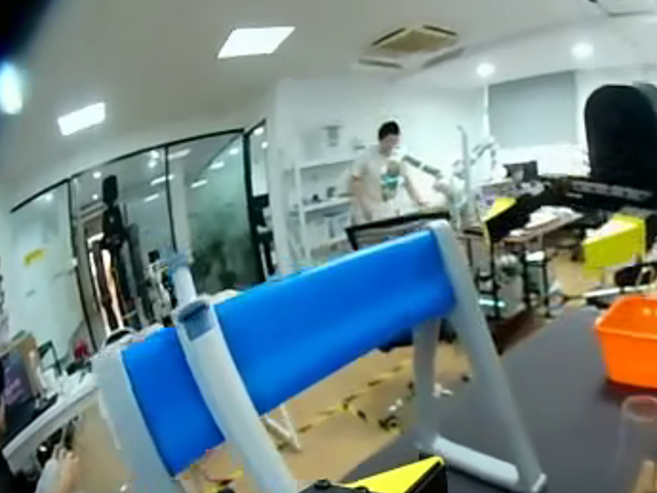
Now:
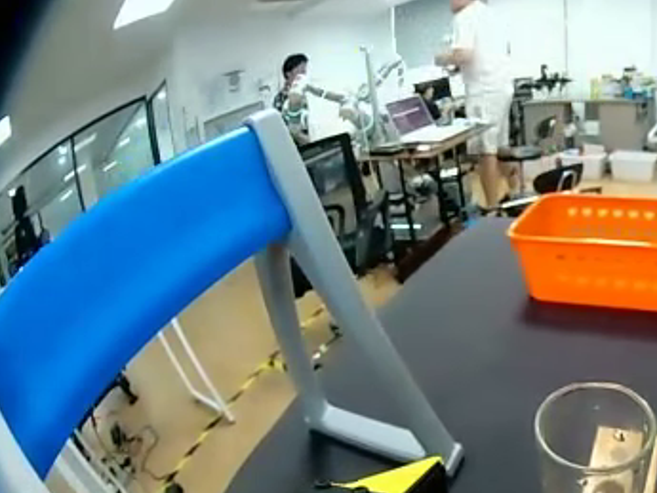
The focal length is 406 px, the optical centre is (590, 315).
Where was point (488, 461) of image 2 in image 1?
[564, 492]
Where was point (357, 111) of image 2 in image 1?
[451, 186]
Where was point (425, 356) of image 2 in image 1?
[520, 414]
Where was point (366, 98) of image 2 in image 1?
[460, 174]
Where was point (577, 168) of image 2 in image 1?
[656, 265]
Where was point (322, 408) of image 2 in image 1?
[433, 439]
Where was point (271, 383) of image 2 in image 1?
[345, 423]
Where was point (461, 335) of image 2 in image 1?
[550, 402]
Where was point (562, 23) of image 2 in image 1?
hidden
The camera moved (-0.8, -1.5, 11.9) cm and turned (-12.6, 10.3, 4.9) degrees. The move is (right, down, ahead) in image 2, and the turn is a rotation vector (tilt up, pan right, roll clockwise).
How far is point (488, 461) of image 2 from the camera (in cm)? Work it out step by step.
In image 1: (564, 492)
Lens distortion: too large to triangulate
Estimated depth ≈ 29.5 cm
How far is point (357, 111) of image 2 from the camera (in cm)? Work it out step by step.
In image 1: (451, 186)
Lens distortion: too large to triangulate
Estimated depth ≈ 205.0 cm
